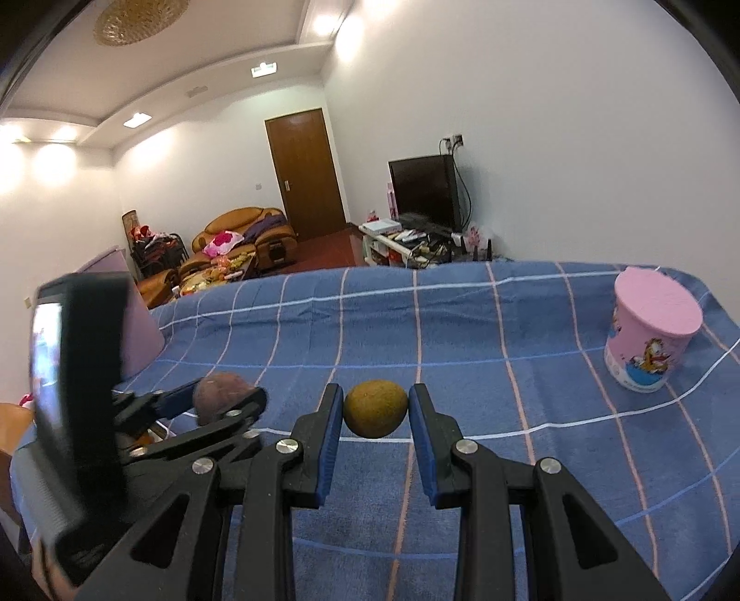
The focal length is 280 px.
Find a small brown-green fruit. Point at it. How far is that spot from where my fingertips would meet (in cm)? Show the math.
Where the fingertips would meet: at (375, 396), depth ≈ 12.9 cm
Small brown-green fruit: at (376, 405), depth ≈ 11.0 cm
Forward = object depth − fingertip depth = 11.0 − 12.9 = -1.9 cm
Right of the fingertips ≈ 0.0 cm
Down from the fingertips ≈ -0.1 cm
Straight-line distance = √(forward² + right² + down²) = √((-1.9)² + 0.0² + (-0.1)²) = 1.9 cm
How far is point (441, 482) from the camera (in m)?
0.066
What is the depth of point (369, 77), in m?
1.886
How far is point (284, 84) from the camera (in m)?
3.045
